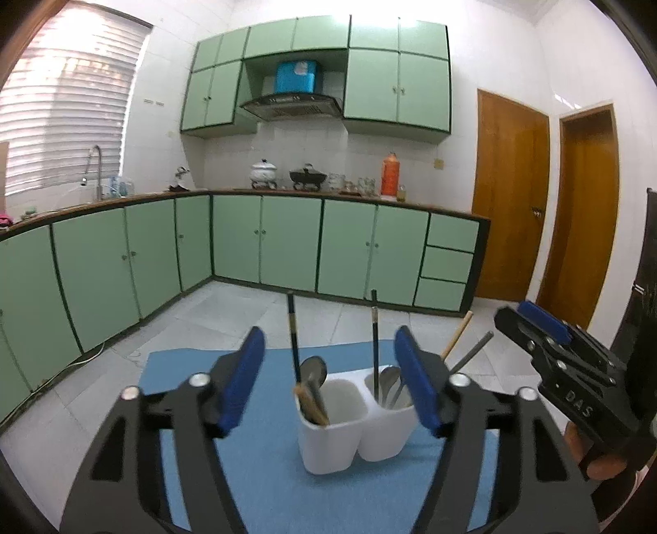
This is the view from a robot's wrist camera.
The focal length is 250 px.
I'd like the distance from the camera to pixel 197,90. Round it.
I'd estimate 5 ft.
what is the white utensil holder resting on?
the white utensil holder is on a blue mat.
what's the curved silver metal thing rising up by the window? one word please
faucet
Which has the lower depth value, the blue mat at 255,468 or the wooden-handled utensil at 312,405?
The closer one is the wooden-handled utensil.
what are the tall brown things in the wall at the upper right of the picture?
wooden doors
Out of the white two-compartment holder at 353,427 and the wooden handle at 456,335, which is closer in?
The white two-compartment holder.
